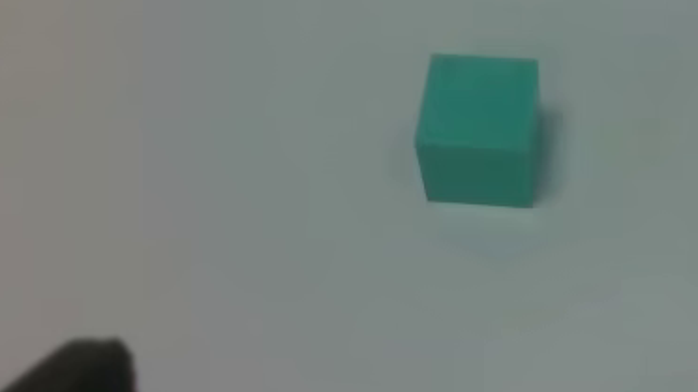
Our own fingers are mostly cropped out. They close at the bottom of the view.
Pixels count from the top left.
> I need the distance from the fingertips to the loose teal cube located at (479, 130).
0.215 m
